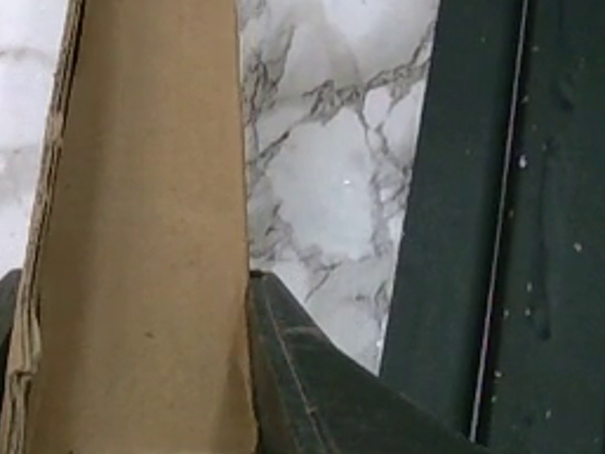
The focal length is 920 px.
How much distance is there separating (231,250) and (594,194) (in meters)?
0.249

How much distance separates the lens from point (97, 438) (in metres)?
0.113

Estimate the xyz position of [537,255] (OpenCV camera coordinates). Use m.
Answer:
(0.084, 0.010, 0.349)

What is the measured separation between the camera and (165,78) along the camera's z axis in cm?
16.4

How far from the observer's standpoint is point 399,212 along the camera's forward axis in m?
0.345

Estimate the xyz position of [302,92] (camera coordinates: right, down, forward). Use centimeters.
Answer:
(0.0, -5.1, 35.4)

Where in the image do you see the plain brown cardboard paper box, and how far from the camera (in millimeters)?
(154, 191), 144 millimeters

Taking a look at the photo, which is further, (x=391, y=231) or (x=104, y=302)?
(x=391, y=231)

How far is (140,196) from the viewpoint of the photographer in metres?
0.142

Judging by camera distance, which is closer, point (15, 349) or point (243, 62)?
point (15, 349)

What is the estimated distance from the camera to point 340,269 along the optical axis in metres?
0.335

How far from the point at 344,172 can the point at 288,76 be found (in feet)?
0.144

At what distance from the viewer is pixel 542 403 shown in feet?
1.090

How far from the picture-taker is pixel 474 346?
1.105ft

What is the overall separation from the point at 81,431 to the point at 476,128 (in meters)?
0.274

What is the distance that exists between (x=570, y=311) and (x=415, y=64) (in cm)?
10.8

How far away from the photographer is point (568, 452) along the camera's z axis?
32.8 cm

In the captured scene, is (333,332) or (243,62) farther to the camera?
(243,62)
